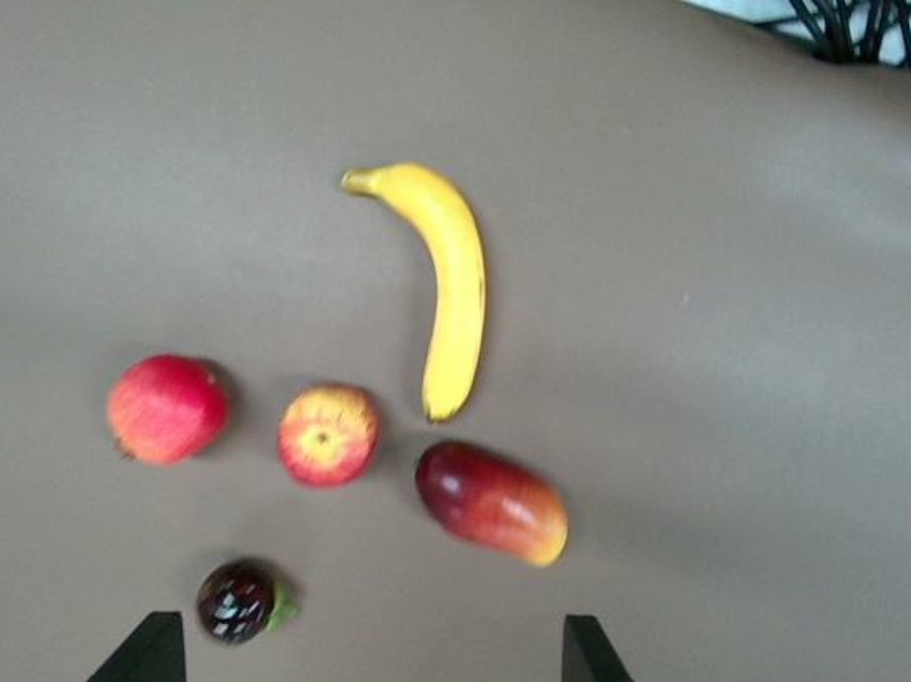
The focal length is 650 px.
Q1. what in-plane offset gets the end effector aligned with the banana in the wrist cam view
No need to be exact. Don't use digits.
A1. One centimetre to the right, eighteen centimetres up.

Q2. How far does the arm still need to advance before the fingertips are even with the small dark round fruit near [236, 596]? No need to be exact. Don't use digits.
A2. Thirty centimetres.

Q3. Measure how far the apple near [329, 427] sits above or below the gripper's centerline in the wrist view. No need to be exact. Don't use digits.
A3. Two centimetres up.

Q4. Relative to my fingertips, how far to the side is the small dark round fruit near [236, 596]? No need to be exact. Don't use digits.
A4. Twelve centimetres to the left.

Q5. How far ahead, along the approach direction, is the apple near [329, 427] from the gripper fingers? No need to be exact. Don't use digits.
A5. Twenty-eight centimetres.

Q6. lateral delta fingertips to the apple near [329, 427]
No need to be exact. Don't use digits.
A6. Five centimetres to the left.

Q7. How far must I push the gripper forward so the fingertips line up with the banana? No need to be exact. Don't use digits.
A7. Twenty-nine centimetres.

